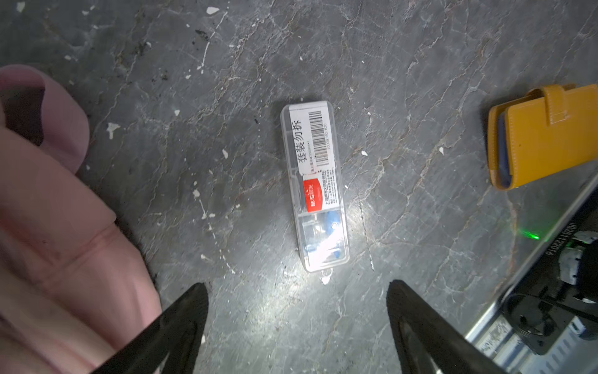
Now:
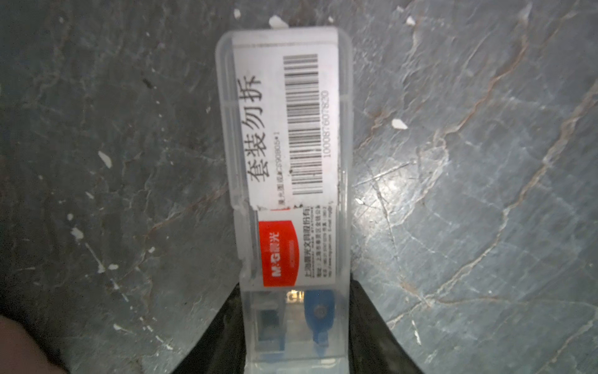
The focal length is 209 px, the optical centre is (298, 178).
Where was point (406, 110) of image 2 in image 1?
[367, 148]
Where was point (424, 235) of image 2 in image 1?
[375, 206]
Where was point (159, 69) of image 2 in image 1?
[263, 116]
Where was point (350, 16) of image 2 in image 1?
[346, 107]
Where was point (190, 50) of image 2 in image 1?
[278, 110]
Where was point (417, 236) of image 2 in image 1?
[372, 206]
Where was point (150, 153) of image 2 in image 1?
[249, 153]
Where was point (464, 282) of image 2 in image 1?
[392, 233]
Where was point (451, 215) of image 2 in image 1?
[386, 197]
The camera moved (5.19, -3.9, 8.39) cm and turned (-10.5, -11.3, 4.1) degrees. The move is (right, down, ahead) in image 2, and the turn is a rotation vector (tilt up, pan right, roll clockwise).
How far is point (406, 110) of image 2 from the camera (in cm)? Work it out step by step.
Same point in image 1: (367, 148)
Lens distortion: small
With the camera's turn undone = (367, 148) rotated by (10.5, 11.3, -4.1) degrees = (417, 95)
Disparity in y = 95 − 110 = -15 px
Pixels from centre = 95 − 178 = -83 px
Depth = (focal length × move down − pixels from centre × move ahead) ÷ disparity = (209 × (-3.9) − (-83) × 8.39) ÷ (-15) = (-815.1 − (-696.37)) ÷ (-15) = -118.73 ÷ (-15) = 7.9 cm
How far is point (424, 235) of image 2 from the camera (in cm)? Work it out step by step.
Same point in image 1: (375, 206)
Lens distortion: small
With the camera's turn undone = (375, 206) rotated by (10.5, 11.3, -4.1) degrees = (426, 161)
Disparity in y = 161 − 235 = -74 px
Pixels from centre = 161 − 178 = -17 px
Depth = (focal length × move down − pixels from centre × move ahead) ÷ disparity = (209 × (-3.9) − (-17) × 8.39) ÷ (-74) = (-815.1 − (-142.63)) ÷ (-74) = -672.47 ÷ (-74) = 9.1 cm
